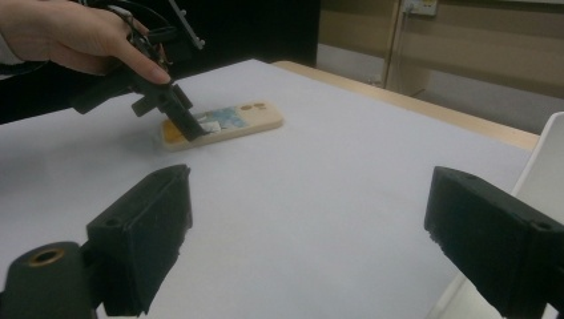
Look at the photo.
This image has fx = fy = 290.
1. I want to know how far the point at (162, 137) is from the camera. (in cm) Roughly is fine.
about 39cm
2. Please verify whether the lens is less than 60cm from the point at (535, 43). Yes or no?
no
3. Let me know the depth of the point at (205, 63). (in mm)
about 1156mm
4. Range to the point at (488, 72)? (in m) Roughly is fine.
about 1.40m
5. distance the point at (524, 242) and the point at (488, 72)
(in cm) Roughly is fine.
about 171cm
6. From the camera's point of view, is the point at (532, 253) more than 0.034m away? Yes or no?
yes
